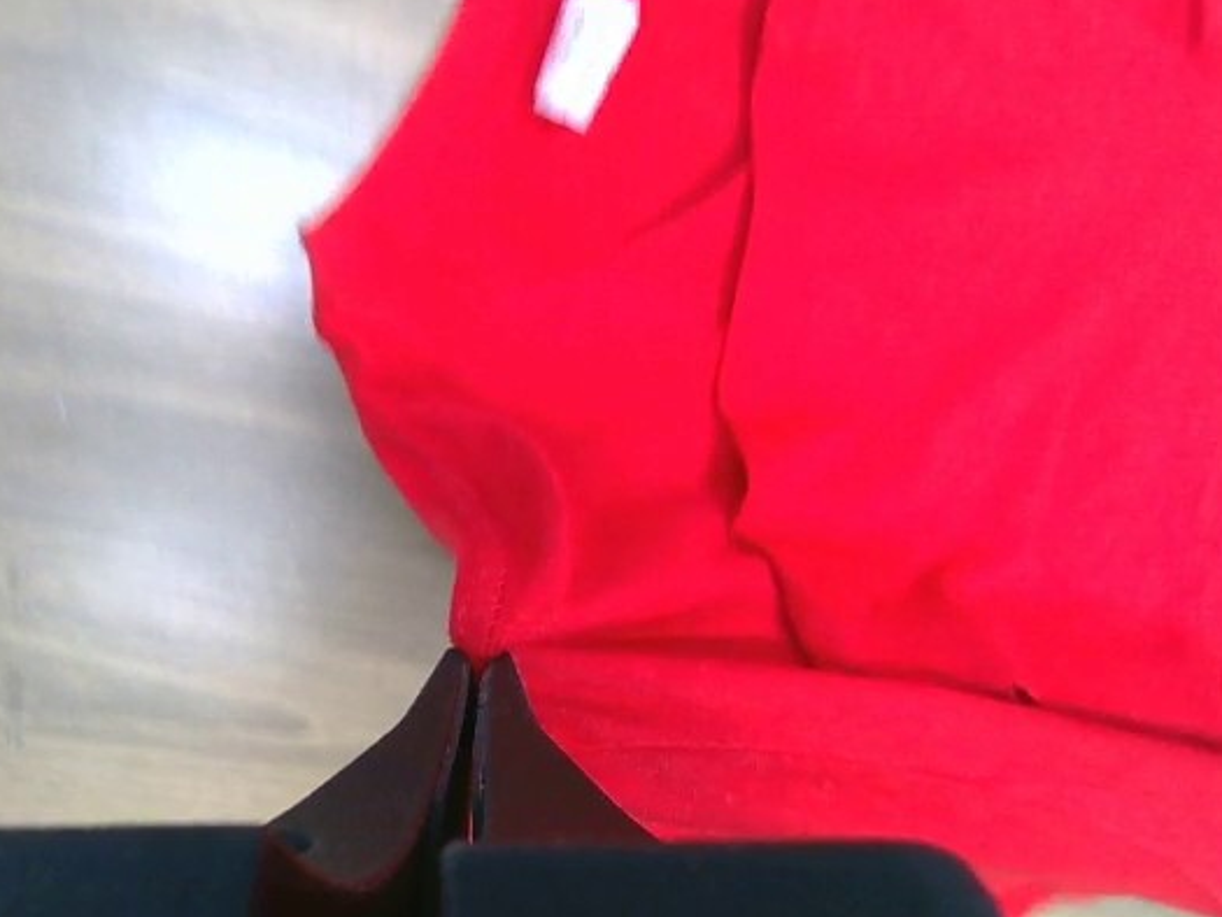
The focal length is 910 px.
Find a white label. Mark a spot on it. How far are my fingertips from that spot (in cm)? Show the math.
Where the fingertips would meet: pixel (476, 673), depth ~ 14.9 cm
White label: pixel (573, 94), depth ~ 21.1 cm
Forward = object depth - fingertip depth = 21.1 - 14.9 = 6.2 cm
Right of the fingertips ~ 2.0 cm
Down from the fingertips ~ -12.7 cm
Total distance = sqrt(forward**2 + right**2 + down**2) = sqrt(6.2**2 + 2.0**2 + (-12.7)**2) = 14.3 cm
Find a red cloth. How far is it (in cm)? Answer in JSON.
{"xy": [813, 394], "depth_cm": 23.0}
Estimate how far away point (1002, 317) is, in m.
0.236
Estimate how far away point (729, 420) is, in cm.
23.0
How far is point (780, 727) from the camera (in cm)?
25.3
